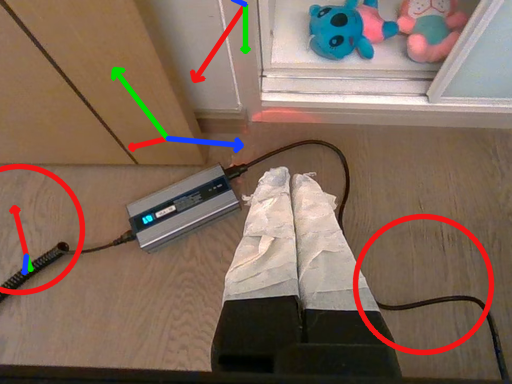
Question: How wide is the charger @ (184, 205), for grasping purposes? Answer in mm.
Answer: roughly 109 millimetres

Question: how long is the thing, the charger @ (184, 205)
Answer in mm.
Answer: 230 millimetres or so.

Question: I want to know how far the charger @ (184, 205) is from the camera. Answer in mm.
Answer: Close to 750 millimetres.

